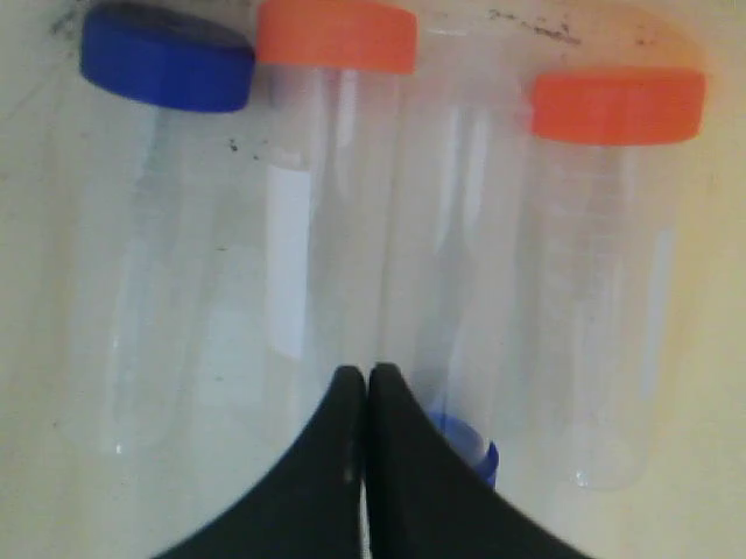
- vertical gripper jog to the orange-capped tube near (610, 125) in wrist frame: up 5.6 cm
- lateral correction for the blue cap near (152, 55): left 4.1 cm
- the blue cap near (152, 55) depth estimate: 10.9 cm
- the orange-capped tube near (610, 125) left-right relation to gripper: right
